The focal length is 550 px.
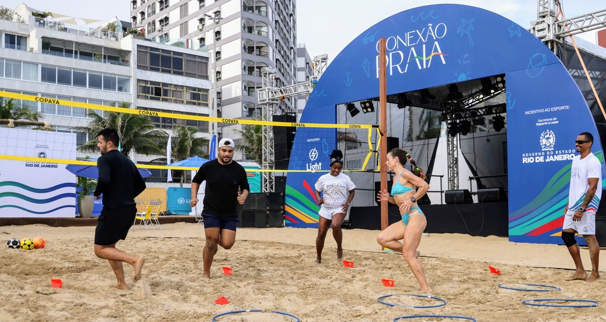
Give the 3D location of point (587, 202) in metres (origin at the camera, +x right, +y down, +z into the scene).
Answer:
(2.94, 0.43, 5.65)

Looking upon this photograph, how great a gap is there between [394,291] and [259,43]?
43.0 meters

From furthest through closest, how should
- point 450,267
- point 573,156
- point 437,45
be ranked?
point 437,45, point 573,156, point 450,267

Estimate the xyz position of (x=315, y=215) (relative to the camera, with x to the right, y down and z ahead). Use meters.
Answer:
(0.32, 1.40, 14.04)

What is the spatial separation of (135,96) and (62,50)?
5.13 meters

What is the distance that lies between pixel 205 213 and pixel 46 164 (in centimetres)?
1161

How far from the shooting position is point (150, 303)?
4.19 meters

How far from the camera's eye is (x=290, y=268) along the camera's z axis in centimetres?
659

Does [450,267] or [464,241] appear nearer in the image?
[450,267]

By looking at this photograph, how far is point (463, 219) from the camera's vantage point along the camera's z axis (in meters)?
11.6

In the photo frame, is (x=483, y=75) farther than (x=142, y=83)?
No

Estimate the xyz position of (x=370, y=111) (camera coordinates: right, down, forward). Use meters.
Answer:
(1.68, -1.23, 13.62)

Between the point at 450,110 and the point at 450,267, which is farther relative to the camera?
the point at 450,110

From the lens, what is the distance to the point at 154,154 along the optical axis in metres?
33.7

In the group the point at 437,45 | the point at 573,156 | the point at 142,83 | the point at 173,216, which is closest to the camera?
the point at 573,156

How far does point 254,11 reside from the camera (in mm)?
46560

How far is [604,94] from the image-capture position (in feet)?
37.4

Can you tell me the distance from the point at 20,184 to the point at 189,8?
38736 millimetres

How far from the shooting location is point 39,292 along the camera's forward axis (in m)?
4.20

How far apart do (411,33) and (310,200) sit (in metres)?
4.86

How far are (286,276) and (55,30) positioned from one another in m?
32.8

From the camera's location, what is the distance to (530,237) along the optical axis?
1006 cm

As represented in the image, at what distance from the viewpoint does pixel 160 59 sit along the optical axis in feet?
123
